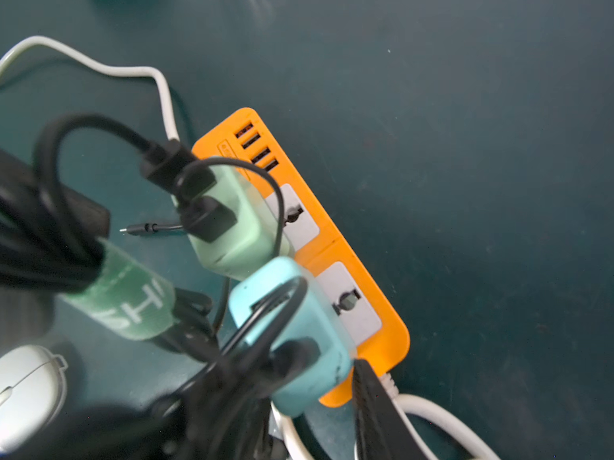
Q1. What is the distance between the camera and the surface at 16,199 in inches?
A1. 2.1

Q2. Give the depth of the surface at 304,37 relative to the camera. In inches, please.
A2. 9.0

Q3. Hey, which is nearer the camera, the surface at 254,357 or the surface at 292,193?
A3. surface at 254,357

